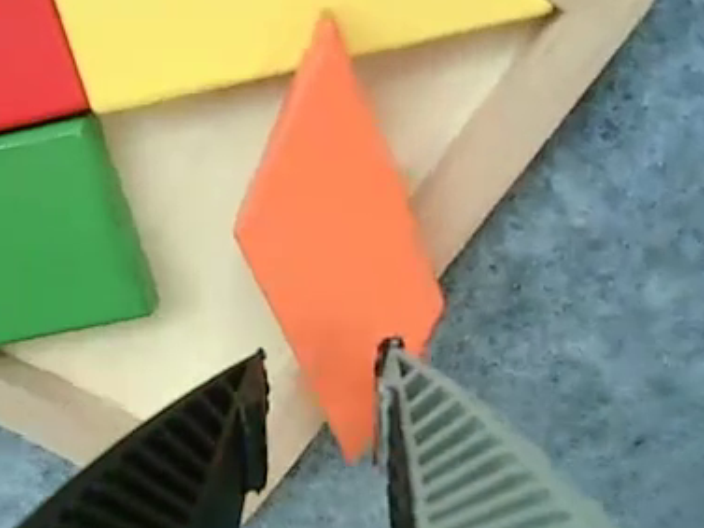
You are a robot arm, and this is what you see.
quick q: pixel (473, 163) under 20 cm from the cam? yes
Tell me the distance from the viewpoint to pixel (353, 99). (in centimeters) about 11.9 cm
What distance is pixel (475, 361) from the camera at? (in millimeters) about 159 mm
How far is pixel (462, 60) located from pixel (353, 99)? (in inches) about 0.9 in
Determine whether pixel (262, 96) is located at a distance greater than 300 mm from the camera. no
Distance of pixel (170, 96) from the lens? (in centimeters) about 12.5 cm
